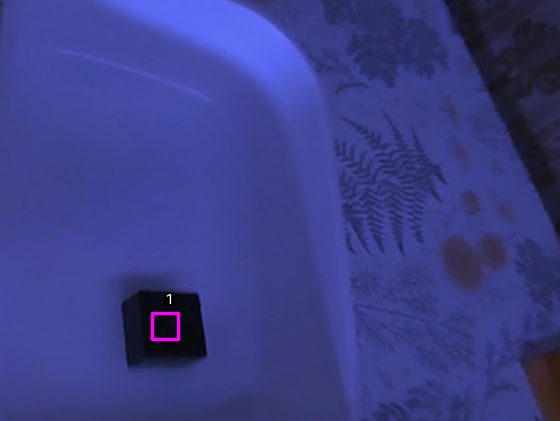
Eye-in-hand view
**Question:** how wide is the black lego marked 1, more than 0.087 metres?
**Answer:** No.

